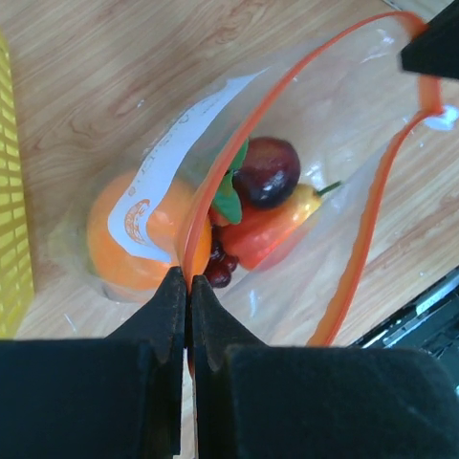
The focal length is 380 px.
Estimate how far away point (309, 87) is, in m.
0.386
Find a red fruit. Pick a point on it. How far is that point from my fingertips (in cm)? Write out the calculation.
Where the fingertips would meet: pixel (188, 279), depth ≈ 14.9 cm
Red fruit: pixel (266, 179), depth ≈ 24.1 cm
Ahead = object depth - fingertip depth = 24.1 - 14.9 = 9.2 cm
Right of the fingertips ≈ 5.0 cm
Down from the fingertips ≈ -5.3 cm
Total distance = √(ahead² + right² + down²) = √(9.2² + 5.0² + (-5.3)²) = 11.7 cm
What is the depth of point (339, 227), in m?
0.405
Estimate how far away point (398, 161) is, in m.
0.406
